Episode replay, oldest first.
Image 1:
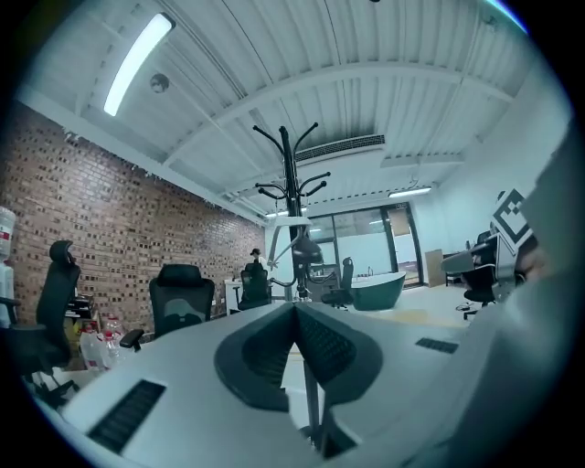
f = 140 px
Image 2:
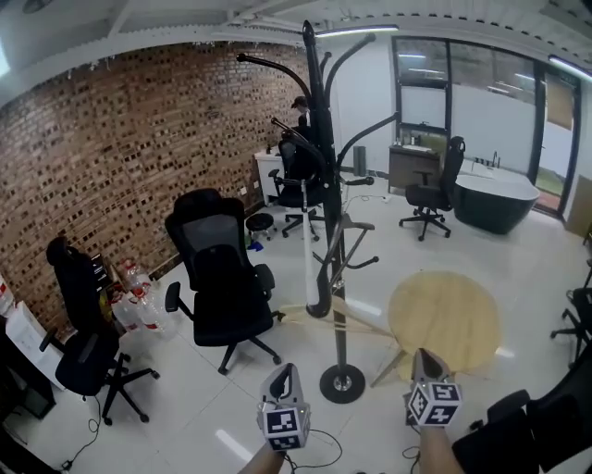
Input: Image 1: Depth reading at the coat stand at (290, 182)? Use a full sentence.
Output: Along the camera's viewing axis, the coat stand at (290, 182) is 1.9 feet out.
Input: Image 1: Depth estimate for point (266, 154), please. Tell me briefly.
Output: Point (266, 154) sits 8.5 feet from the camera.
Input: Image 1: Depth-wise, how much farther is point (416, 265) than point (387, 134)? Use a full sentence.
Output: From the camera, point (416, 265) is more distant than point (387, 134) by 6.8 feet.
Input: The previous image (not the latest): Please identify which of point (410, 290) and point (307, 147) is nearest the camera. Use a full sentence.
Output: Looking at point (410, 290) and point (307, 147), what sits nearer the lens is point (307, 147).
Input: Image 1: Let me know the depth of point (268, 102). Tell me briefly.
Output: Judging by eye, point (268, 102) is 5.0 feet from the camera.
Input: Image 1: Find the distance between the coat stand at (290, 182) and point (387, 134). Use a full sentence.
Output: The vector from the coat stand at (290, 182) to point (387, 134) has a length of 9.5 feet.
